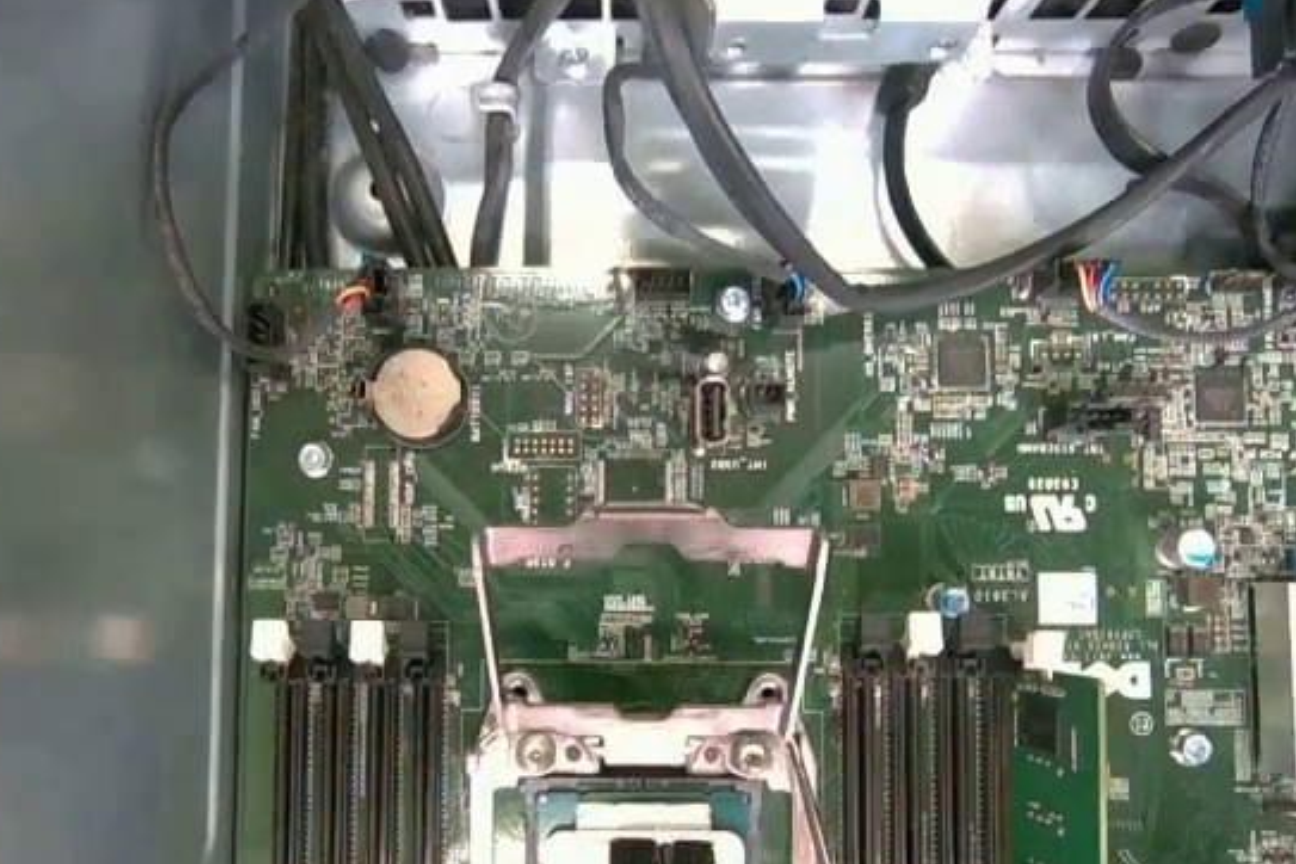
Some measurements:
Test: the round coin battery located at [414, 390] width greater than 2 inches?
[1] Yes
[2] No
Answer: 2
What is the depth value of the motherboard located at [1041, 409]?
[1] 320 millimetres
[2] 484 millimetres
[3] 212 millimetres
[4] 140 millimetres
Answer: 3
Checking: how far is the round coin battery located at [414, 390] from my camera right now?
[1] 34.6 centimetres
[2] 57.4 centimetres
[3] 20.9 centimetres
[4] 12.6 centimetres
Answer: 3
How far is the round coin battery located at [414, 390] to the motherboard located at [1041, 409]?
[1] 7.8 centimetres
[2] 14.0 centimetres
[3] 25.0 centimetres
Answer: 2
